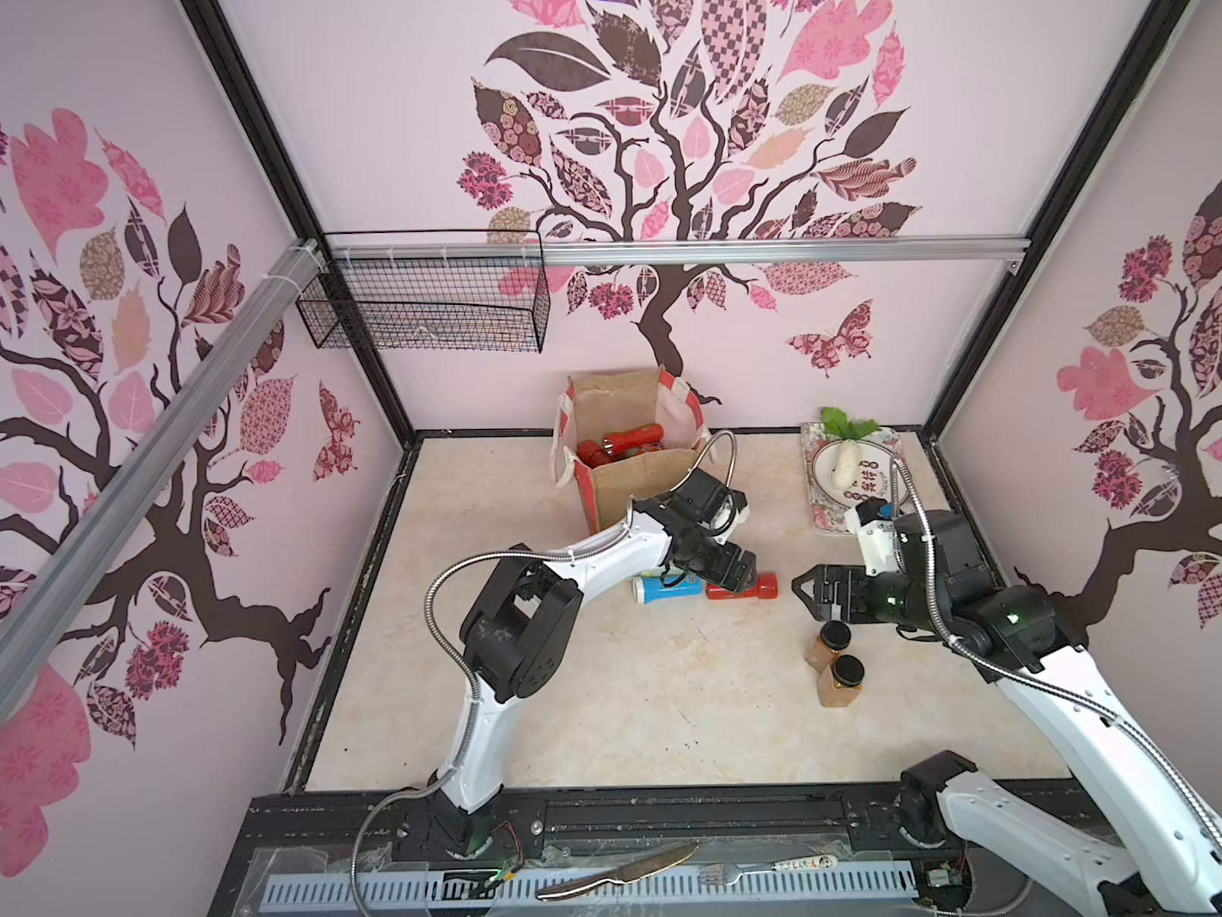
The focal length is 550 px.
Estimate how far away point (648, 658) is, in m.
0.915
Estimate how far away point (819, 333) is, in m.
1.126
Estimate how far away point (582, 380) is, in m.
0.998
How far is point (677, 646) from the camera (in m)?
0.922
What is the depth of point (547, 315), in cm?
97.1
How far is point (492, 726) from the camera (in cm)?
57.3
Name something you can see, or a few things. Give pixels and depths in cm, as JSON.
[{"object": "white radish toy green leaves", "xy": [850, 433], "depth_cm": 119.1}]
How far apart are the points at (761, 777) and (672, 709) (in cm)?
15.8
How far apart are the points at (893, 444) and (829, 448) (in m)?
0.152
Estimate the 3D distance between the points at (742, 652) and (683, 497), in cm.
31.9
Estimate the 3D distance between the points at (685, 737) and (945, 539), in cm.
50.4
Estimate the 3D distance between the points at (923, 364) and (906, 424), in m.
0.153
